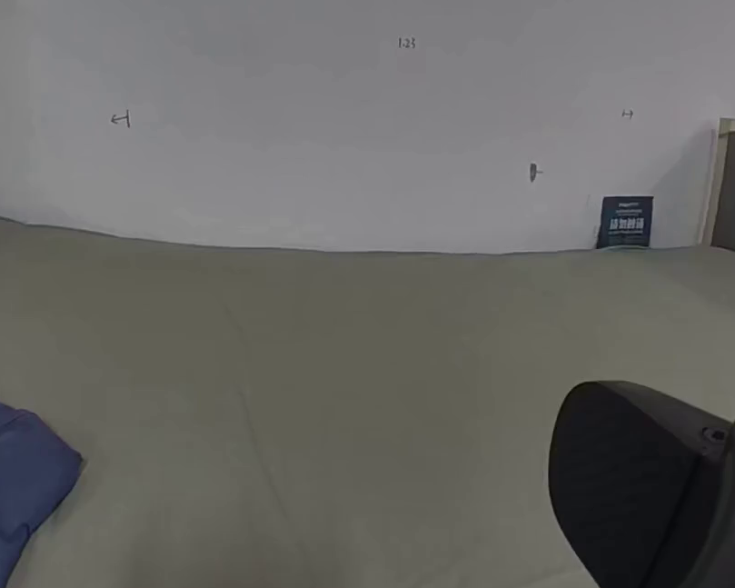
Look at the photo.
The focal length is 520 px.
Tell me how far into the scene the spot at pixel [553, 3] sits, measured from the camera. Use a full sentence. From where the picture was taken, the spot at pixel [553, 3] is about 106.2 cm away.
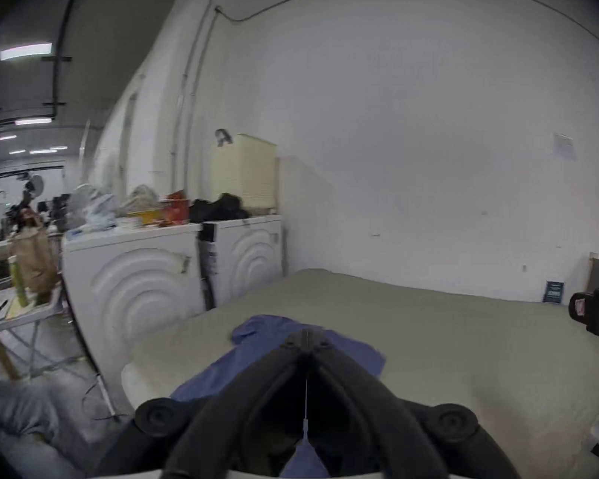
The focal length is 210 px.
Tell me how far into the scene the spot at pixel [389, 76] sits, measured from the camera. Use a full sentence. From where the picture was taken, the spot at pixel [389, 76] is about 103.0 cm away.
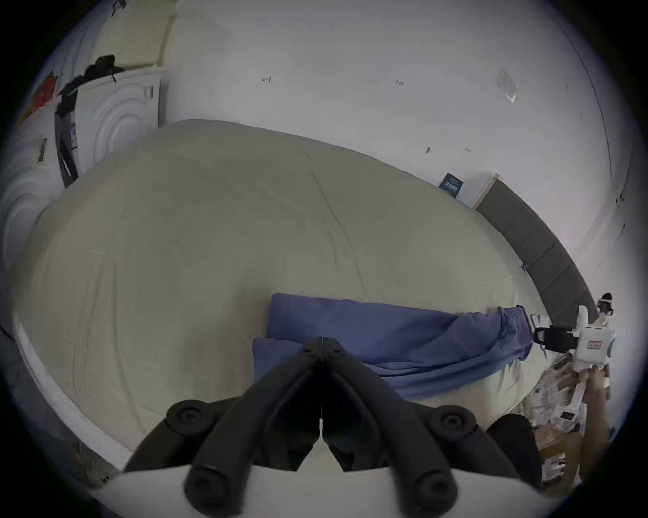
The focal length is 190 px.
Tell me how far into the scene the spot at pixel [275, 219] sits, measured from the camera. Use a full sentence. From where the picture was taken, the spot at pixel [275, 219] is about 32.7 cm away.
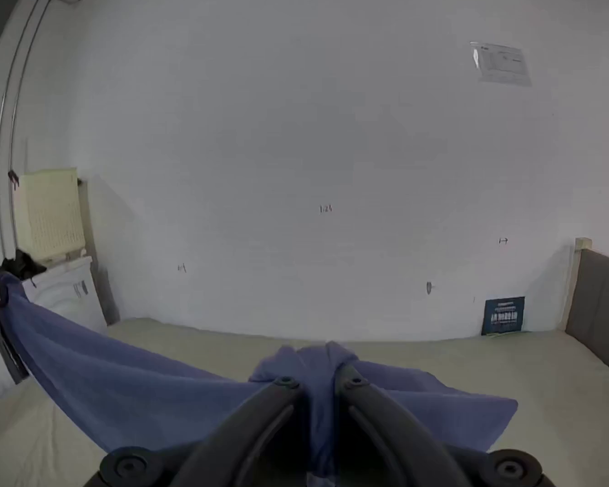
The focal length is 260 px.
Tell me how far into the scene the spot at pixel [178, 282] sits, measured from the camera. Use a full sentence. From where the picture was taken, the spot at pixel [178, 282] is about 107.1 cm away.
